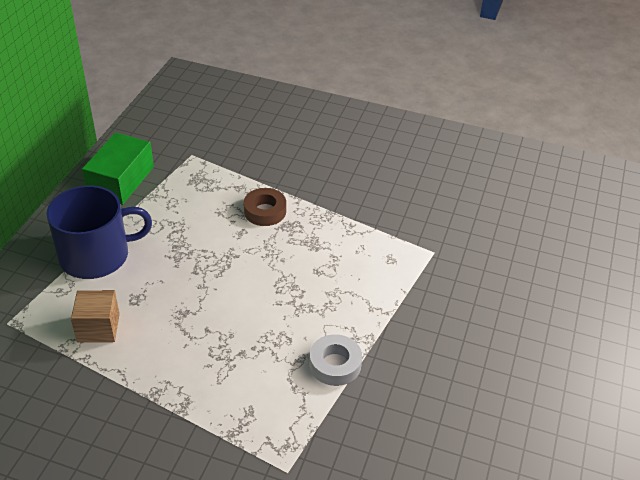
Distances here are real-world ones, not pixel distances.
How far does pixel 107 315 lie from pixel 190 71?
1.945 feet

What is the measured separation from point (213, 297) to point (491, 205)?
0.432 meters

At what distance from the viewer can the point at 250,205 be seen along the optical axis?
3.910 feet

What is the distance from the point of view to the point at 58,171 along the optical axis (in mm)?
1606

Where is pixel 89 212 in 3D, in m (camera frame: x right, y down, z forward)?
(-0.311, -0.037, 1.145)

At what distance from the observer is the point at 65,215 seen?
1.126 metres

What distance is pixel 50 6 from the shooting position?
1446 mm

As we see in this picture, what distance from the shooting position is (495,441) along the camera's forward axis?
3.128 feet

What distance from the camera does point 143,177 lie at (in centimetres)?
125.1

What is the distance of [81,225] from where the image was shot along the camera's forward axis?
1.155 metres

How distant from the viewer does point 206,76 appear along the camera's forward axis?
1.452 meters

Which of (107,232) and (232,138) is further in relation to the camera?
(232,138)

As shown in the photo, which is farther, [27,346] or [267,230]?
[267,230]

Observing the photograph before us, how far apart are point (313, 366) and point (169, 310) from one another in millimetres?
207

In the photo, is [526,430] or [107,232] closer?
[526,430]

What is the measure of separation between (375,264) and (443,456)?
29.8 cm

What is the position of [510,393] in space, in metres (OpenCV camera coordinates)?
(0.225, 0.181, 1.001)

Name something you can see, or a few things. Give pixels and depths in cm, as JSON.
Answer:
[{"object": "mug", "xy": [97, 244], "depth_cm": 107.1}]
